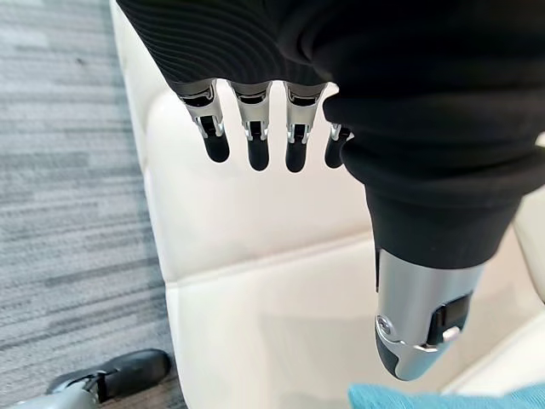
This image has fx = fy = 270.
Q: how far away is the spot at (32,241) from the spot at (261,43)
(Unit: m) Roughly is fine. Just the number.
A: 0.59
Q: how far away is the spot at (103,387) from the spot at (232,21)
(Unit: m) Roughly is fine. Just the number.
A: 0.57
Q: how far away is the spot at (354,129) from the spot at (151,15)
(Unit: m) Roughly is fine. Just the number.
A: 0.06
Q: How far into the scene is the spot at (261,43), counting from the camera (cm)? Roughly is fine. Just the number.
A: 7
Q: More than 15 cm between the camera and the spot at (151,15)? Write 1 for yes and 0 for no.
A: 0
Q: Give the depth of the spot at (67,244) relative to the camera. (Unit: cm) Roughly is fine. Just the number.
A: 49
